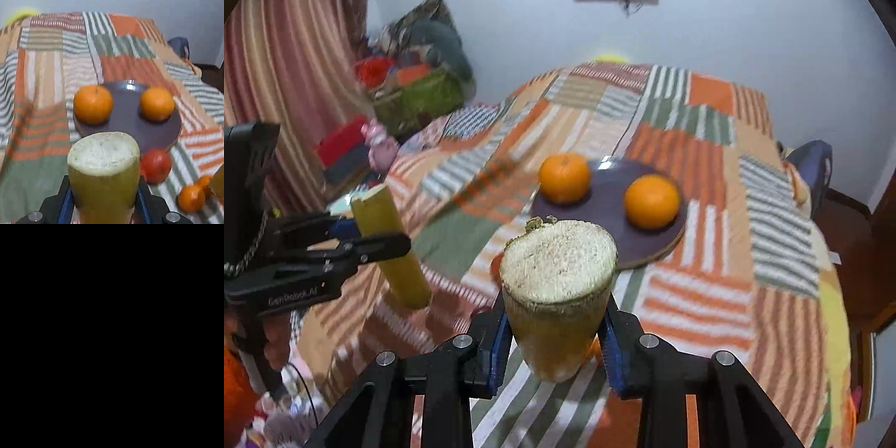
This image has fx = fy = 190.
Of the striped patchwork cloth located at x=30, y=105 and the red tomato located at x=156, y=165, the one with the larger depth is the striped patchwork cloth.
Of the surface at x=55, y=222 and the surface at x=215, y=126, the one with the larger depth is the surface at x=215, y=126.
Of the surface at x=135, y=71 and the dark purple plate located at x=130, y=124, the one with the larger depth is the surface at x=135, y=71.
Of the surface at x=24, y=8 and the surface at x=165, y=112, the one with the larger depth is the surface at x=24, y=8.
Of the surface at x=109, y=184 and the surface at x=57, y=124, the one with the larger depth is the surface at x=57, y=124.
